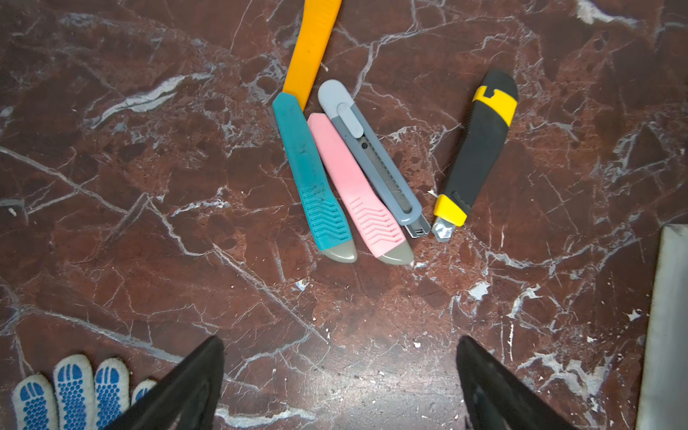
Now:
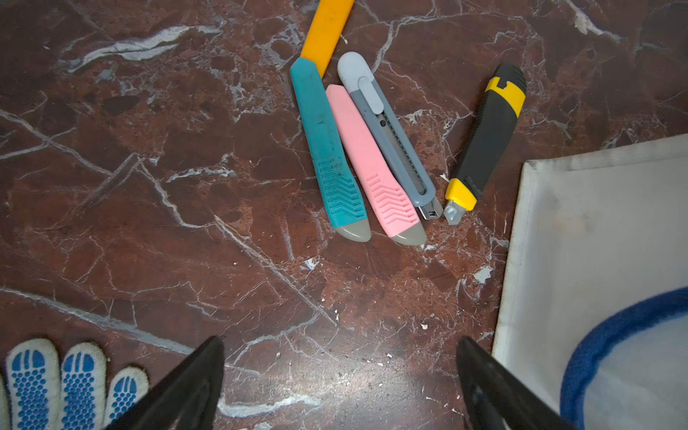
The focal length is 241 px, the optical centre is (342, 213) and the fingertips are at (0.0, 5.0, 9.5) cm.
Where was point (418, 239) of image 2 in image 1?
[405, 258]
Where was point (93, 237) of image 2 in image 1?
[115, 267]
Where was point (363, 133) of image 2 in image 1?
[345, 157]
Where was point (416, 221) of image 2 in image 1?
[401, 240]
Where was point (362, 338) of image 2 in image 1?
[353, 356]
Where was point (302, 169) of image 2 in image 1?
[290, 195]
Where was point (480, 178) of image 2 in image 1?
[469, 192]
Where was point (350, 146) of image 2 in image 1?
[332, 171]
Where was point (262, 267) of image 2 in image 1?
[256, 290]
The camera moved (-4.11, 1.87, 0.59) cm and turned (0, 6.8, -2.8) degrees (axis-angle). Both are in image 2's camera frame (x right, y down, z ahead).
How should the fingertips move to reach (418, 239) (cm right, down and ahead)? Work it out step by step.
Same point in image 1: (405, 258)
Lens distortion: small
Without the rotation = (405, 258) rotated by (0, -6.8, 2.8) degrees = (373, 259)
Shift in x = 373 - 418 = -45 px
Pixels from centre = 373 - 342 = 31 px
Depth = (focal length * move right - pixels from centre * move ahead) / shift = (241 * (-4.11) - 31 * 0.59) / (-45) = (-990.51 - 18.29) / (-45) = -1008.8 / (-45) = 22.4 cm
Right of the camera = (x - centre x) * depth / focal length = (418 - 342) * 22.4 / 241 = 7.1 cm
Down from the camera = (y - centre y) * depth / focal length = (239 - 213) * 22.4 / 241 = 2.4 cm
From the fingertips = (right, down, depth) - fingertips = (7.1, 2.4, 22.4) - (0.0, 5.0, 9.5) = (7.1, -2.6, 12.9) cm
Would the fingertips close on that exact spot? no
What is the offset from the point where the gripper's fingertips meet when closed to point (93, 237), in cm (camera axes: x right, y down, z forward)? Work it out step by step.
Same point in image 1: (115, 267)
Lens distortion: small
Without the rotation = (115, 267) rotated by (0, -6.8, 2.8) degrees = (51, 261)
Shift in x = 51 - 93 = -42 px
Pixels from centre = 51 - 342 = -291 px
Depth = (focal length * move right - pixels from centre * move ahead) / shift = (241 * (-4.11) - (-291) * 0.59) / (-42) = (-990.51 - (-171.69)) / (-42) = -818.82 / (-42) = 19.5 cm
Right of the camera: about -20.2 cm
Down from the camera: about 1.8 cm
From the fingertips = (right, down, depth) - fingertips = (-20.2, 1.8, 19.5) - (0.0, 5.0, 9.5) = (-20.2, -3.2, 10.0) cm
Would the fingertips close on that exact spot? no
